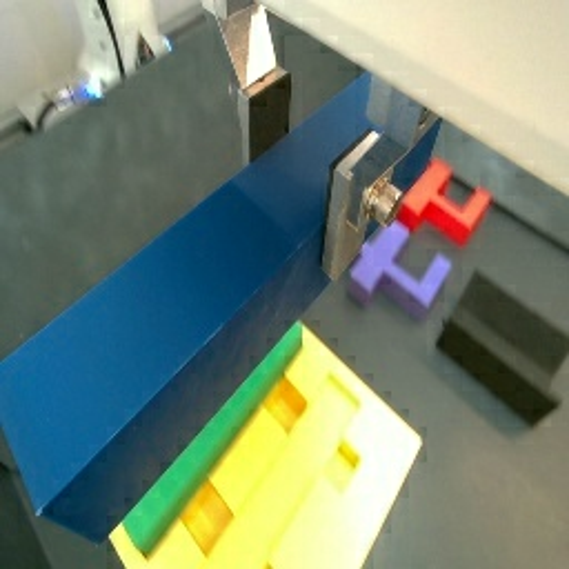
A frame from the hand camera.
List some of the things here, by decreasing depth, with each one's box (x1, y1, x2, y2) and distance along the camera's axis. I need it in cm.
1. red plastic piece: [398, 158, 491, 244], 50.8 cm
2. purple plastic piece: [349, 222, 451, 318], 44.8 cm
3. black plastic block: [438, 273, 569, 425], 42.0 cm
4. yellow plastic tray: [111, 329, 420, 569], 31.8 cm
5. green bar: [122, 322, 302, 556], 27.6 cm

